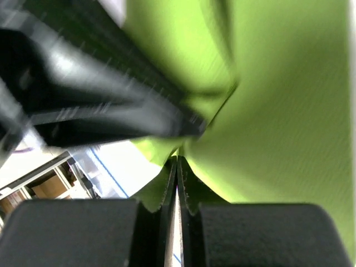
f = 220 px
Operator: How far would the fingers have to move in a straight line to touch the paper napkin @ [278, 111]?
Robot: 79mm
